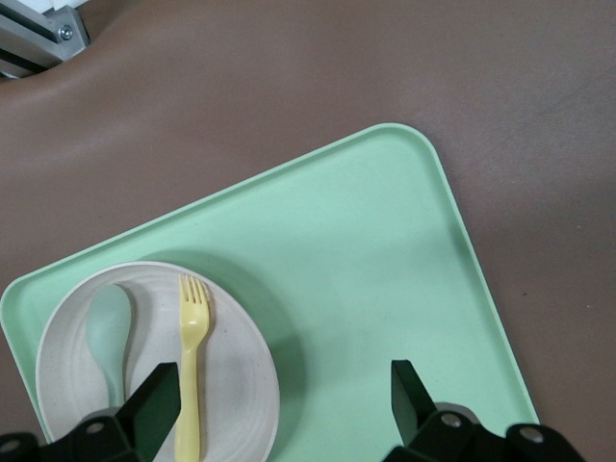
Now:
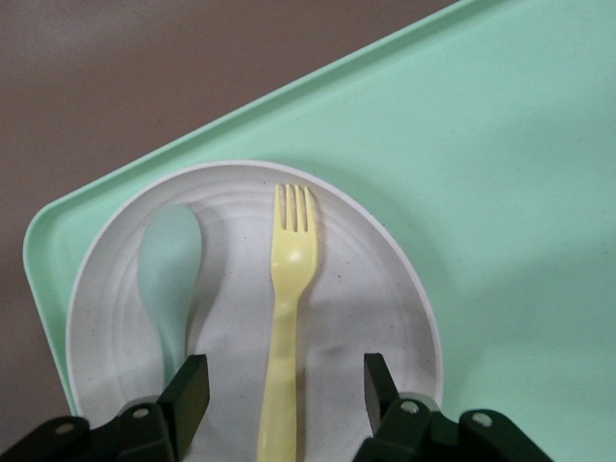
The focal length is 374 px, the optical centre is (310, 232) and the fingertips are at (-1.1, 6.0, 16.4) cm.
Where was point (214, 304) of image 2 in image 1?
[143, 349]
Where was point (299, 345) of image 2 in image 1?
[199, 376]
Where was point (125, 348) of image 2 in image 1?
[80, 381]
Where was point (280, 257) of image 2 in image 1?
[185, 320]
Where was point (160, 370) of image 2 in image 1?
[106, 395]
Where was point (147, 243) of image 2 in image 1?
[93, 312]
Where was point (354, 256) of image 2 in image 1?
[233, 319]
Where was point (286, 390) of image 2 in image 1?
[191, 406]
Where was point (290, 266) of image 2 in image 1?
[191, 326]
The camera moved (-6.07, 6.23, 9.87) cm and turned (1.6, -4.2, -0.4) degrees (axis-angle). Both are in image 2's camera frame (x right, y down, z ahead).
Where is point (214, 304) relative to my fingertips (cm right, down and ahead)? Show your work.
In image 1: (143, 349)
Lens distortion: small
Without the rotation = (143, 349) rotated by (-1.6, 4.2, 0.4) degrees = (173, 356)
Disparity in y = 356 - 304 = 52 px
Pixels from centre = 356 - 232 = 124 px
Depth = (focal length * move down - pixels from centre * move ahead) / disparity = (374 * 6.23 - 124 * 9.87) / 52 = (2330.02 - 1223.88) / 52 = 1106.14 / 52 = 21.3 cm
Right of the camera = (x - centre x) * depth / focal length = (214 - 310) * 21.3 / 374 = -5.5 cm
Down from the camera = (y - centre y) * depth / focal length = (304 - 232) * 21.3 / 374 = 4.1 cm
From the fingertips = (right, down, depth) - fingertips = (-5.5, 4.1, 21.3) - (-1.1, 6.0, 16.4) = (-4.4, -1.9, 4.9) cm
Between the fingers? no
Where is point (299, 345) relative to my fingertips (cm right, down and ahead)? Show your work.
In image 1: (199, 376)
Lens distortion: small
Without the rotation = (199, 376) rotated by (-1.6, 4.2, 0.4) degrees = (226, 385)
Disparity in x = 226 - 299 = -73 px
Pixels from centre = 226 - 310 = -84 px
Depth = (focal length * move right - pixels from centre * move ahead) / disparity = (374 * (-6.07) - (-84) * 9.87) / (-73) = (-2270.18 - (-829.08)) / (-73) = -1441.1 / (-73) = 19.7 cm
Right of the camera = (x - centre x) * depth / focal length = (299 - 310) * 19.7 / 374 = -0.6 cm
Down from the camera = (y - centre y) * depth / focal length = (345 - 232) * 19.7 / 374 = 6.0 cm
From the fingertips = (right, down, depth) - fingertips = (-0.6, 6.0, 19.7) - (-1.1, 6.0, 16.4) = (0.5, 0.0, 3.3) cm
Between the fingers? no
